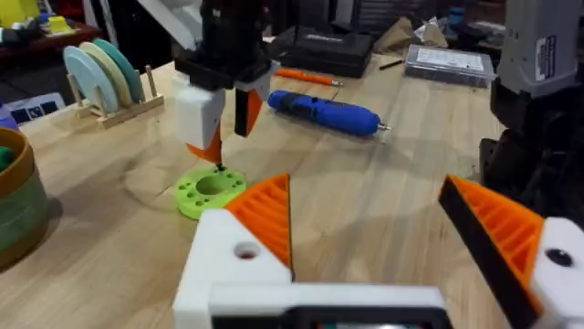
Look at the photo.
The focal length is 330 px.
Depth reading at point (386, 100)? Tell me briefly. Roughly 68.4 cm from the viewpoint.
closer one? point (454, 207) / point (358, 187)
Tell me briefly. Point (454, 207), by the look of it.
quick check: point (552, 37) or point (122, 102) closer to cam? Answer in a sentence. Point (552, 37) is closest.
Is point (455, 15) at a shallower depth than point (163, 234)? no
